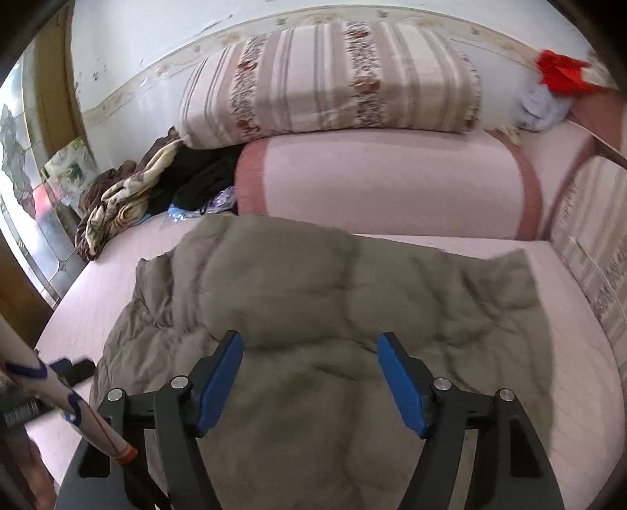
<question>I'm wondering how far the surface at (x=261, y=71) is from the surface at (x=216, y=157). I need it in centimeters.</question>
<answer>around 29.5 cm</answer>
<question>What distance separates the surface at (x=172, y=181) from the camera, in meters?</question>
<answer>around 0.655 m</answer>
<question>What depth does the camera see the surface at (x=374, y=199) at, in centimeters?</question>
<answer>around 48.6 cm</answer>
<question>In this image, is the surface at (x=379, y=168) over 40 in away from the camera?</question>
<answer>no</answer>
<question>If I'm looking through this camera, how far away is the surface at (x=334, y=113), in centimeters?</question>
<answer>around 45.1 cm</answer>
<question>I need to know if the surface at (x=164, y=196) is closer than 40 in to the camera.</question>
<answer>yes</answer>
